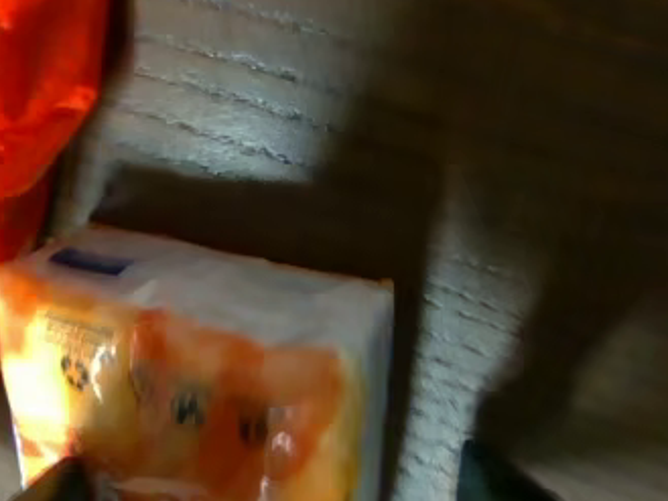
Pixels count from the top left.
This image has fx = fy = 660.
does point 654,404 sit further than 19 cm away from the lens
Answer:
No.
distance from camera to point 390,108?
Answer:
8.5 cm.
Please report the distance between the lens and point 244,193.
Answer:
9.4 cm.
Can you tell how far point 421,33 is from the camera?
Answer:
8.1 cm.
